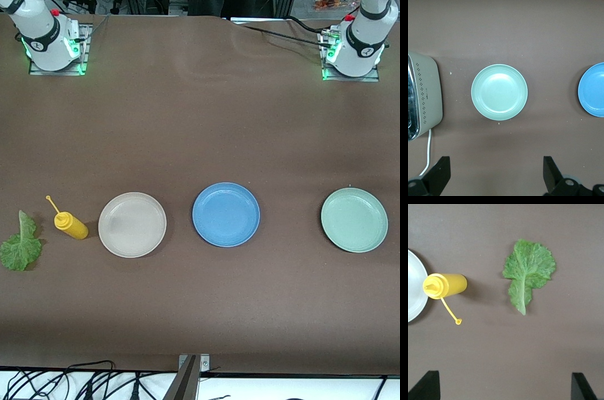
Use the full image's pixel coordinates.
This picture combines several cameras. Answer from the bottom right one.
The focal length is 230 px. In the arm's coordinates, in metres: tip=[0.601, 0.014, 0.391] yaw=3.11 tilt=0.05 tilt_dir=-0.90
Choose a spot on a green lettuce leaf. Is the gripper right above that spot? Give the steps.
Green lettuce leaf: at (526, 271)
Where the gripper would land: (521, 308)
Gap right in the picture ≈ 0.013 m
Gap up in the picture ≈ 0.086 m
Picture right, in the arm's axes = (cos(yaw), sin(yaw)) = (cos(3.11), sin(3.11)) = (-1.000, 0.032)
Picture up, in the arm's axes = (-sin(yaw), cos(yaw)) = (-0.032, -1.000)
Move = gap right * picture right + gap up * picture up = 0.013 * (-1.000, 0.032) + 0.086 * (-0.032, -1.000) = (-0.016, -0.086) m
Goal = tip + move = (0.601, 0.014) + (-0.016, -0.086) = (0.585, -0.072) m
Distance to move = sqrt((-0.016)^2 + (-0.086)^2) = 0.087 m
Lined up (within 0.02 m)? 0.087 >= 0.02, so no
